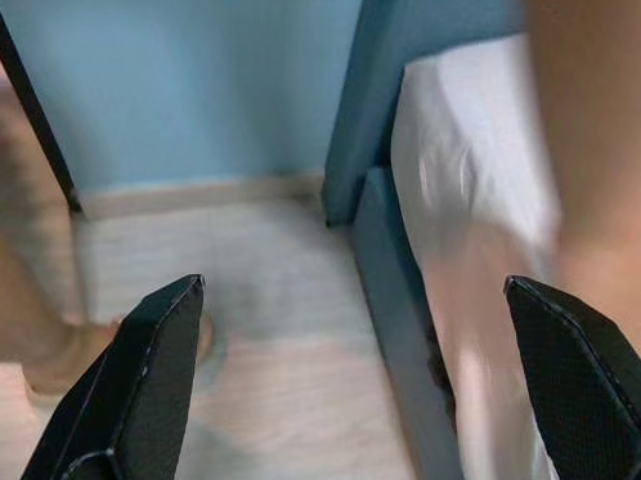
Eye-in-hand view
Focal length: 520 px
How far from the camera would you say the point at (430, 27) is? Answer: 0.564 meters from the camera.
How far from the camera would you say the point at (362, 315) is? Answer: 0.873 meters from the camera.
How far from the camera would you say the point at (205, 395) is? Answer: 0.770 meters from the camera.
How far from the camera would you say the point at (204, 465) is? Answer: 0.723 meters from the camera.
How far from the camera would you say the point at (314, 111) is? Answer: 0.781 meters from the camera.
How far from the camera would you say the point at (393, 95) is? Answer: 0.645 meters from the camera.
